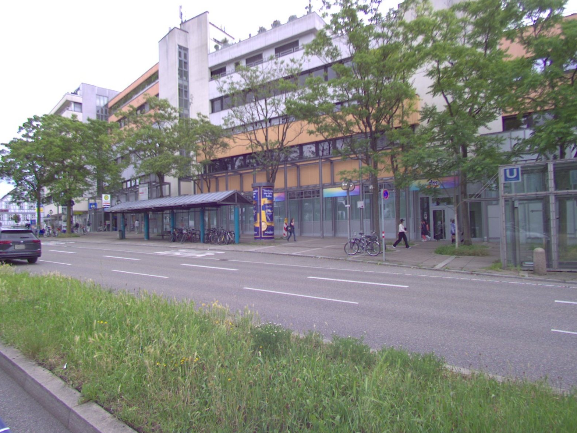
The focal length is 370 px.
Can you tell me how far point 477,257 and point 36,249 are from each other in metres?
18.2

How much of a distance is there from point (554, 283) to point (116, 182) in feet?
126

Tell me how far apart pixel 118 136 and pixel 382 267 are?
28146mm

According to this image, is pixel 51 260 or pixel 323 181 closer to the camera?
pixel 51 260

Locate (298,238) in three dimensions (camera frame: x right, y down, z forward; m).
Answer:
(0.80, 1.83, 30.95)

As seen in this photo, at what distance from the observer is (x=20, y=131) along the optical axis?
116 ft

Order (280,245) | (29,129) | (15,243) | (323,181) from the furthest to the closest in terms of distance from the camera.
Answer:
(29,129) → (323,181) → (280,245) → (15,243)

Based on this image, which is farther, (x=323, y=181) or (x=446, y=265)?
(x=323, y=181)

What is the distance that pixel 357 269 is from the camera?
1421 centimetres

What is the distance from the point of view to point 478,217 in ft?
94.1

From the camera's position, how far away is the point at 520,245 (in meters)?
13.3

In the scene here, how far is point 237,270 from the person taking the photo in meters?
13.4

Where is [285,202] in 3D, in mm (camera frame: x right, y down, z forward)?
(-328, -1178, 31531)

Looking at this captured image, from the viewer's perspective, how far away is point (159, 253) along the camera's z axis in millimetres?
21369

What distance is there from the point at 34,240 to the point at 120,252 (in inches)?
346

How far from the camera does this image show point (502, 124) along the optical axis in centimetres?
2813

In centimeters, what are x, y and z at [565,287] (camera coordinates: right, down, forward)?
(729, 182, 1025)

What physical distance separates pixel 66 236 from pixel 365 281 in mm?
36072

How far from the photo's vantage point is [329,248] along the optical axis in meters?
22.4

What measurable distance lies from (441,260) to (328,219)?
54.6 ft

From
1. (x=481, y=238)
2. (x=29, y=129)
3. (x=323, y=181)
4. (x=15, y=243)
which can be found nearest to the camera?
(x=15, y=243)

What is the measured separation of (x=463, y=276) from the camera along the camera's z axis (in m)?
12.2

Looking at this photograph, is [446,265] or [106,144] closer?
[446,265]
